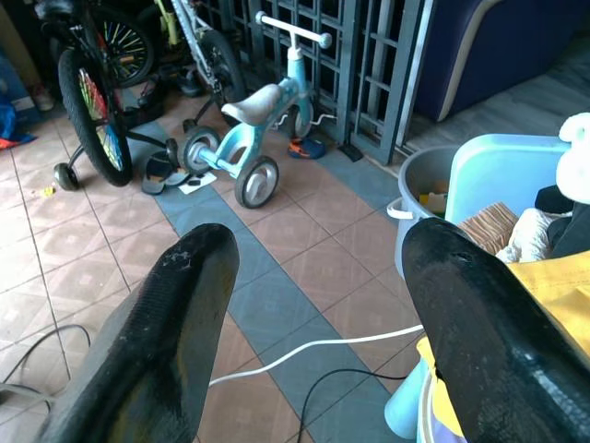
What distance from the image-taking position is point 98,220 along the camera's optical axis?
3.462 feet

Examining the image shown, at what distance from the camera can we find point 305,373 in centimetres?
77.5

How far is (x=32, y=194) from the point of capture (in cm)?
112.8

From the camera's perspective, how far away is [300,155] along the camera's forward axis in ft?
3.893

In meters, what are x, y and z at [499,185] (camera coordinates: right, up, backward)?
(0.170, 0.028, -0.316)

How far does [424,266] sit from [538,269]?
5.21 inches

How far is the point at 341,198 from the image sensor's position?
3.552ft

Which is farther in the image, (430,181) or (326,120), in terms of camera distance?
(326,120)

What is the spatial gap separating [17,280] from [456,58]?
1.382 metres

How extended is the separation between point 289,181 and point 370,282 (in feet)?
1.336

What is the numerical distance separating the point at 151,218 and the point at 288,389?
613mm

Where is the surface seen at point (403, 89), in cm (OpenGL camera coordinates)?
(28.0, 35.5, -101.2)

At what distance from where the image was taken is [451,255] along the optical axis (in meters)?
0.075

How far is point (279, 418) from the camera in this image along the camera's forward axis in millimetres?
717

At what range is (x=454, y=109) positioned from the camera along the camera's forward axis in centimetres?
128.9

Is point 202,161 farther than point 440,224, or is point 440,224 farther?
point 202,161

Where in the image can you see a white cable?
[326,341]

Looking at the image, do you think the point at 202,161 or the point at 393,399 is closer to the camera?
the point at 393,399
